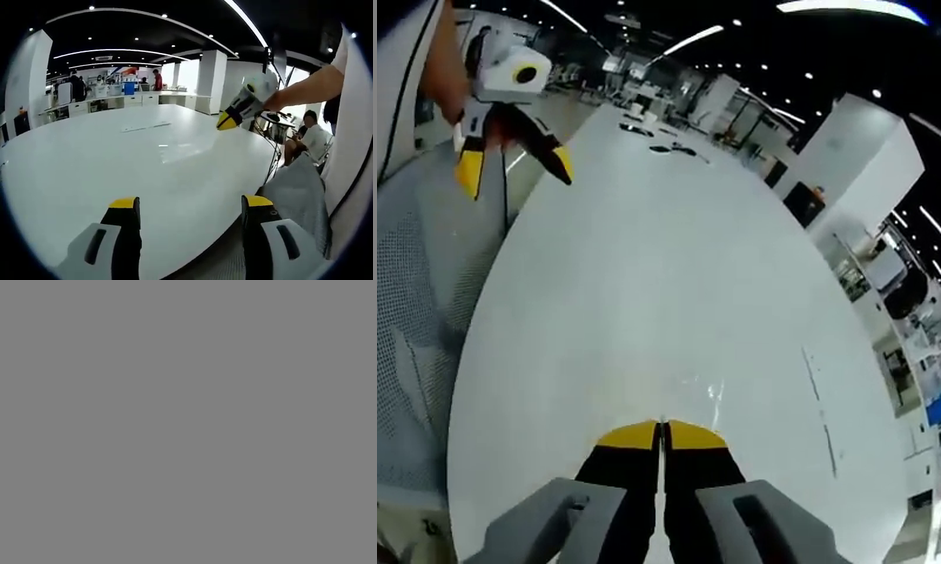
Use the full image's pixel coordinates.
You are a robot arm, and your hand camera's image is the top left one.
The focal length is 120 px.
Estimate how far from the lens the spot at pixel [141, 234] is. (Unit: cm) 16.1 cm
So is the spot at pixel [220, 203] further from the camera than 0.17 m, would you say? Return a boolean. true
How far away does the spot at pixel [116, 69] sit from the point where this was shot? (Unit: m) 4.956 m
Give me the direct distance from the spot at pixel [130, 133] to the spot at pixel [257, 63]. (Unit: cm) 502.2 cm
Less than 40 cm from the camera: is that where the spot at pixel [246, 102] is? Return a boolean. true
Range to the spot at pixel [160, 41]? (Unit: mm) 3473 mm
